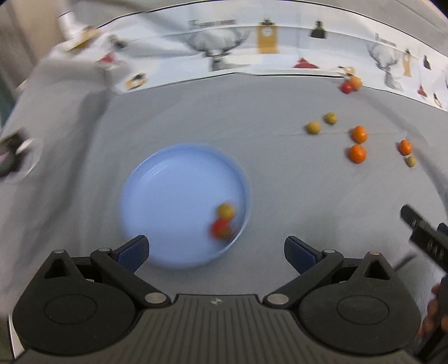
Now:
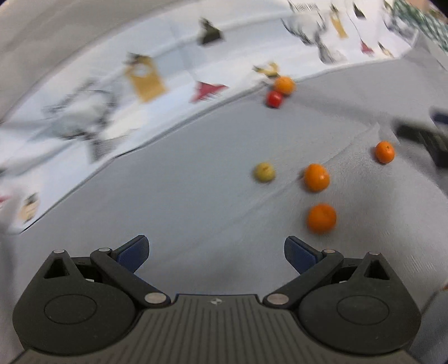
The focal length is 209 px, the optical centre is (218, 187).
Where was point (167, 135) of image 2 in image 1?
[274, 77]
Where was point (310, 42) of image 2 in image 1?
[381, 67]
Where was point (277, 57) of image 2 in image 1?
[355, 66]
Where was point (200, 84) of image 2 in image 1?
[300, 58]
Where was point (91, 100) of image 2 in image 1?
[226, 33]
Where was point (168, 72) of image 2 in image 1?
[283, 42]
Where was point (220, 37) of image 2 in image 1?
[323, 37]
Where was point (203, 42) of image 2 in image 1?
[312, 35]
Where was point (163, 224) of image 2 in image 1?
[263, 117]
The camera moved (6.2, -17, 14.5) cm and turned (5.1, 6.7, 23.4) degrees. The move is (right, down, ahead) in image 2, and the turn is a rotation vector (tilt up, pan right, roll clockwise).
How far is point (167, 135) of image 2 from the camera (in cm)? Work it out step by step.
In image 1: (274, 77)
Lens distortion: too large to triangulate
Estimated depth ≈ 34.9 cm
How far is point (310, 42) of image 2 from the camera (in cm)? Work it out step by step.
In image 1: (381, 67)
Lens distortion: too large to triangulate
Estimated depth ≈ 42.5 cm
